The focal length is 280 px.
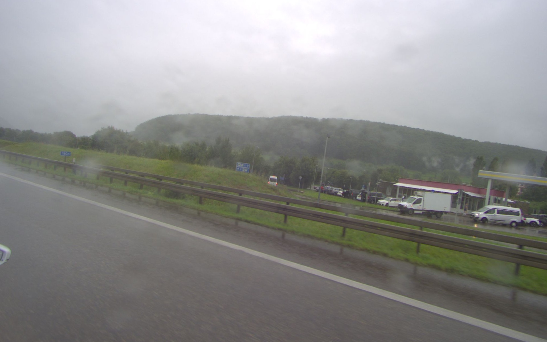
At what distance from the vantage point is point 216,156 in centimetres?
6026

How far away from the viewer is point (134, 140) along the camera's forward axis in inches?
2948

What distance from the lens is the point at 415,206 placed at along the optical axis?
1366 inches

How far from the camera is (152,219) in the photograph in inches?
293

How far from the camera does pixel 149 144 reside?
5899 centimetres

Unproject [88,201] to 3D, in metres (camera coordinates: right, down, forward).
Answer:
(-5.94, 0.69, 8.94)

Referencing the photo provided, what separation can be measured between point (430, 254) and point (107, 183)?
15.3m

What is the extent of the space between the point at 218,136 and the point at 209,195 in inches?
2082

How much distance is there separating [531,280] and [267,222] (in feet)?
21.7

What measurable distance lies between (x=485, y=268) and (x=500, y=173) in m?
46.0

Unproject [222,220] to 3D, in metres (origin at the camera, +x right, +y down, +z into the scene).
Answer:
(-1.60, 1.23, 8.57)

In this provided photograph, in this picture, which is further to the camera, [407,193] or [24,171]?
[407,193]

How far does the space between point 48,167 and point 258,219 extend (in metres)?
17.8

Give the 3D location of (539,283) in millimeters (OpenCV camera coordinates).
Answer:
(5925, 2244, 6284)

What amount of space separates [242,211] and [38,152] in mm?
27034

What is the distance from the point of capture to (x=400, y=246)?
7693 mm

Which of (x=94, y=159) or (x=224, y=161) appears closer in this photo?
(x=94, y=159)

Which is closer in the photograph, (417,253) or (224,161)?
(417,253)

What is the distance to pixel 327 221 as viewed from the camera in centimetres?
834

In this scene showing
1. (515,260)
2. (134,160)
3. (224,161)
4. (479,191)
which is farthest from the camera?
(224,161)

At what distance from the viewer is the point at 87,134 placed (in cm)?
1838

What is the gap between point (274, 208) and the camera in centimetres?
932

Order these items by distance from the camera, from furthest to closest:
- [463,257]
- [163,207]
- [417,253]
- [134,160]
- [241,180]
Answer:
[134,160], [241,180], [163,207], [463,257], [417,253]
